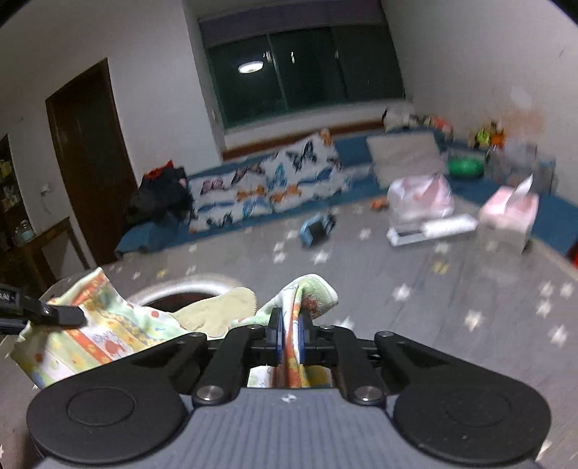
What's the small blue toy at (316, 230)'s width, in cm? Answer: 4.4 cm
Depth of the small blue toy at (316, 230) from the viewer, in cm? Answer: 46.1 cm
